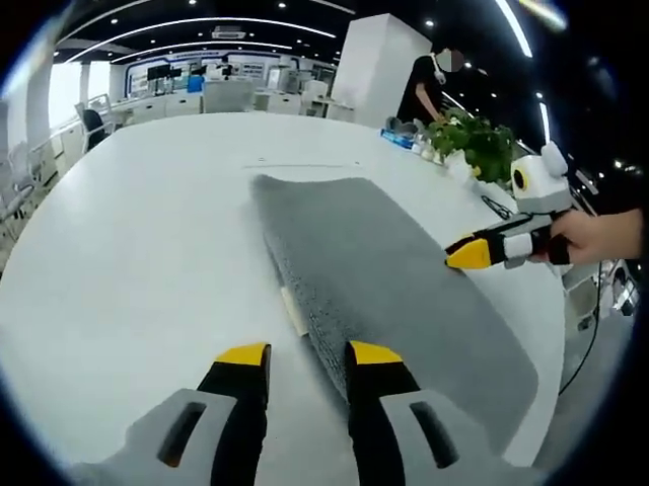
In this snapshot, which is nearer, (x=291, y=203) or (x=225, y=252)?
(x=225, y=252)

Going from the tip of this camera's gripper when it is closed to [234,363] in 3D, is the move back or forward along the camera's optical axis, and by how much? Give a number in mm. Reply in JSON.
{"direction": "back", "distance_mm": 47}

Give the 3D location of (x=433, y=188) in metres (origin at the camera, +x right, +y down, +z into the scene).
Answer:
(0.275, -0.138, 0.445)

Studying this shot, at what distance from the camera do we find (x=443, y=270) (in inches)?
7.13

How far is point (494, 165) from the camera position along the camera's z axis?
486 millimetres

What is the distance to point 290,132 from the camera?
534mm

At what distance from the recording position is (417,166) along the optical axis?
57.7 cm

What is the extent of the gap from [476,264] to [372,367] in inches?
6.50

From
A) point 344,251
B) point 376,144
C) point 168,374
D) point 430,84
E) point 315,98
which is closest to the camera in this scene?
point 168,374

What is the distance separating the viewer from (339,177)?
0.339 m

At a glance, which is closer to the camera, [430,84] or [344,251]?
[344,251]

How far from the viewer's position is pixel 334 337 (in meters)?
0.117

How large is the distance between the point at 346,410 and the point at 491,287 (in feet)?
0.824

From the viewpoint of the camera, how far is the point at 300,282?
0.462 feet

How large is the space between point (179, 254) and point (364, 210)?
186 millimetres

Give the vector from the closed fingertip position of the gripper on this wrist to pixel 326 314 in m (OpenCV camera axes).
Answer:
(0.008, -0.009, 0.002)

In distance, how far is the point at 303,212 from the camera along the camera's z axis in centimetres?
19.8

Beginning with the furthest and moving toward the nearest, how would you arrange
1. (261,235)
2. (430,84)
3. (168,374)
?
1. (430,84)
2. (261,235)
3. (168,374)

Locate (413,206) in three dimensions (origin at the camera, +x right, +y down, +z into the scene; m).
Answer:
(0.159, -0.068, 0.329)

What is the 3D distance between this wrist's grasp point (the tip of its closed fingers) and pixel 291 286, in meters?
0.033

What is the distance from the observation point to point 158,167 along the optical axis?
26.1 cm

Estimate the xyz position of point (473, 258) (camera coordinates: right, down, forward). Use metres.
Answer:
(0.155, 0.012, 0.173)

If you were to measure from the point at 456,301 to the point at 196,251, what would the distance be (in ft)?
0.749

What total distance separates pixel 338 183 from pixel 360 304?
170 mm

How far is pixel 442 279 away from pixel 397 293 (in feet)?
0.196

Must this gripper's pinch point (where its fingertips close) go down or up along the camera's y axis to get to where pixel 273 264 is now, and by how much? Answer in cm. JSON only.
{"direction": "up", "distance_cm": 3.6}

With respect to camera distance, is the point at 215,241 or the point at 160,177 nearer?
the point at 215,241
